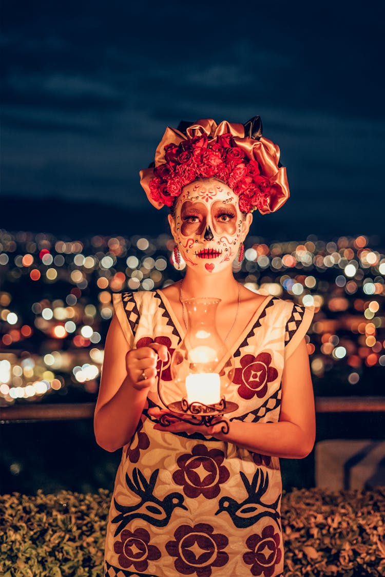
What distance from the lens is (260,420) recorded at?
2955mm

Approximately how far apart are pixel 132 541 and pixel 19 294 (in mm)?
75745

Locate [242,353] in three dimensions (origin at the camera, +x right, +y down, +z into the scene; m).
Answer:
(0.20, 0.26, 2.98)

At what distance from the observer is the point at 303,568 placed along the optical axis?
171 inches

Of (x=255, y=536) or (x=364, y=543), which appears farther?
(x=364, y=543)

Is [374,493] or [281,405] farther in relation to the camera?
[374,493]

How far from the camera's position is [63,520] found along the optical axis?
14.9ft

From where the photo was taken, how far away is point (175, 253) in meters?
3.15

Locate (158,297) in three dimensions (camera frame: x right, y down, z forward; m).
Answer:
(-0.14, 0.04, 3.15)

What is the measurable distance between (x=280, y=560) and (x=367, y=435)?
11.1 ft

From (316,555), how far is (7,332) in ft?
211

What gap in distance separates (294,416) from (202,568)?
0.69 metres

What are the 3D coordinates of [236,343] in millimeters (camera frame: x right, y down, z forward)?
(176, 217, 3000)

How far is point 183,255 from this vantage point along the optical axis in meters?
3.07

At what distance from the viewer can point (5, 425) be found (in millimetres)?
5316

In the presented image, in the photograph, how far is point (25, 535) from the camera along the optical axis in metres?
4.44

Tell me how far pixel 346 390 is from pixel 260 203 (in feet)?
19.8

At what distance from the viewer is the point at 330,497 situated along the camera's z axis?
192 inches

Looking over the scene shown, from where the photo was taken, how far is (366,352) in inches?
2450

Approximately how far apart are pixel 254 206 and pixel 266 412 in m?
0.84

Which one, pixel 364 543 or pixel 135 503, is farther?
pixel 364 543
